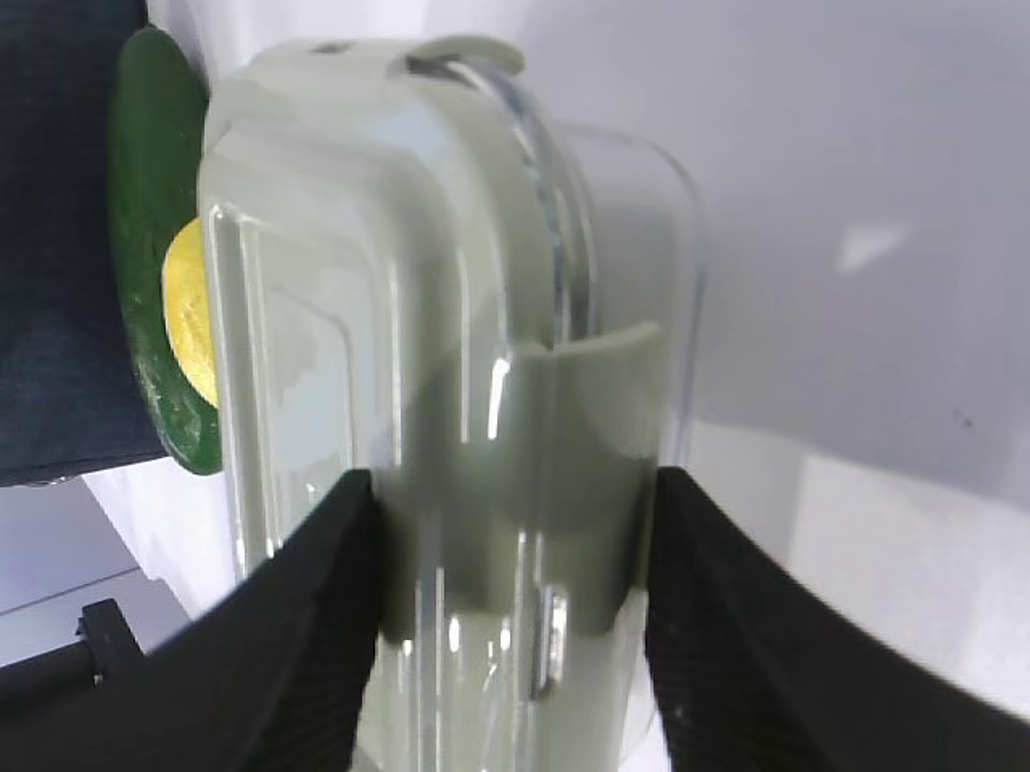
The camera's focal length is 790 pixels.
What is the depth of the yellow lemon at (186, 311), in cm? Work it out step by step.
Actual size ≈ 4.7 cm
Edge pixels: (178, 234), (194, 386)
Apparent size = √((194 - 178)² + (386 - 234)²) = 153 px
Depth = focal length × actual size / apparent size = 790 × 4.7 / 153 = 24.3 cm
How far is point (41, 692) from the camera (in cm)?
58.7
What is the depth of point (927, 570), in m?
0.115
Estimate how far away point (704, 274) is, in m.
0.136
